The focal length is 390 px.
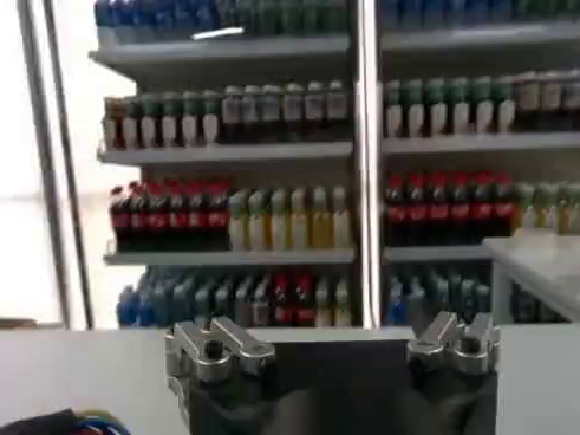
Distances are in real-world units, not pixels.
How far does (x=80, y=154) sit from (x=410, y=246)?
69.43 inches

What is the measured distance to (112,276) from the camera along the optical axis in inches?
86.22

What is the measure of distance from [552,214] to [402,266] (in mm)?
496

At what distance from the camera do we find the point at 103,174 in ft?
6.90

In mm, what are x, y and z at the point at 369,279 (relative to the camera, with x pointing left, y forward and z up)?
(-256, 1237, -199)

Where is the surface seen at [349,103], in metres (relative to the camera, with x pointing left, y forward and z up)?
(-0.198, 1.290, 0.376)

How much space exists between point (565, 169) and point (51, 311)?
2598 mm

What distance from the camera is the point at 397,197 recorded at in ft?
3.96

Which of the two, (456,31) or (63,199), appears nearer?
(456,31)

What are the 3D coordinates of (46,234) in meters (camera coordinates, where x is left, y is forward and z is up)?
(1.318, 2.218, -0.095)

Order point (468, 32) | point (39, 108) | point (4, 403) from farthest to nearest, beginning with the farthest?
point (39, 108)
point (468, 32)
point (4, 403)

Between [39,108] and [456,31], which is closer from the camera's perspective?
[456,31]

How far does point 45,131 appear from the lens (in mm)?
2085

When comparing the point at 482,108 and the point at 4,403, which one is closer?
the point at 4,403

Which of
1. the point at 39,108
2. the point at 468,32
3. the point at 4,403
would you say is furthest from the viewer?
the point at 39,108

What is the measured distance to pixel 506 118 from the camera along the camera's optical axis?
3.839 ft

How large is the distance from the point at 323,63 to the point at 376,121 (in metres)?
0.38

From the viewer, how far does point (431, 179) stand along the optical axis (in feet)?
4.01

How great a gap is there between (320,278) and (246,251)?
0.27 meters

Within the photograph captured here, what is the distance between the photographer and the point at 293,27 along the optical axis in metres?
1.26

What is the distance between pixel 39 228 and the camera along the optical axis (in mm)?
2222

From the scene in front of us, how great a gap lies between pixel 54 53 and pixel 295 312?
69.29 inches

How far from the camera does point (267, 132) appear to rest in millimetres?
1343
